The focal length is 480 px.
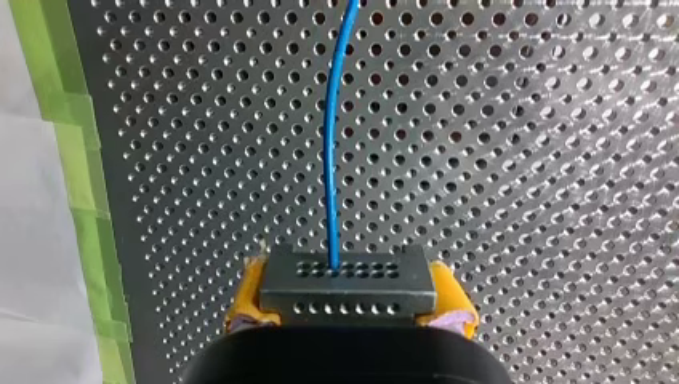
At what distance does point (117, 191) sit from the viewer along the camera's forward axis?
429mm

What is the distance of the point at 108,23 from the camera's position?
14.37 inches

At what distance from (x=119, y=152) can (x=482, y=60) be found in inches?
11.88

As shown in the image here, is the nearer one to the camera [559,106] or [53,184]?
[559,106]

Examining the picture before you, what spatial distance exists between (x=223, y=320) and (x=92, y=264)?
0.139 m

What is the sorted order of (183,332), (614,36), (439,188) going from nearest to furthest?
1. (614,36)
2. (439,188)
3. (183,332)

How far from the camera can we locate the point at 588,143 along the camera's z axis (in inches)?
13.33

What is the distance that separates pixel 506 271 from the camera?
39.6 centimetres

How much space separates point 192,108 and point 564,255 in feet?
1.031

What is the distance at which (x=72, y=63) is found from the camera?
1.260ft

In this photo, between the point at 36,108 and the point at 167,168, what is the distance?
0.398ft

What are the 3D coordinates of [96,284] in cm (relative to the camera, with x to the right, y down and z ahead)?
(-24.4, 7.8, 48.3)

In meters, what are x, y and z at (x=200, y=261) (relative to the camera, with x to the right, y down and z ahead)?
(-0.130, 0.052, 0.446)

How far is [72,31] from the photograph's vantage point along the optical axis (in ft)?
1.222

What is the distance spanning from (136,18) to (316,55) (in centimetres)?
13.8

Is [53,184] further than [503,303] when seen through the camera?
Yes

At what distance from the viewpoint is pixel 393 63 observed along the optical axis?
34.2 cm

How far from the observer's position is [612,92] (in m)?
0.322

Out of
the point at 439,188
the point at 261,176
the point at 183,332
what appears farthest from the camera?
the point at 183,332

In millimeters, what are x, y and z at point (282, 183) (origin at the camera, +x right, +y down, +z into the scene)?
(-48, -18, 396)

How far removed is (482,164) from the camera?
362mm

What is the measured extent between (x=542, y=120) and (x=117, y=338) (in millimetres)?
459

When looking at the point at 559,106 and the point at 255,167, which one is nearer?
the point at 559,106
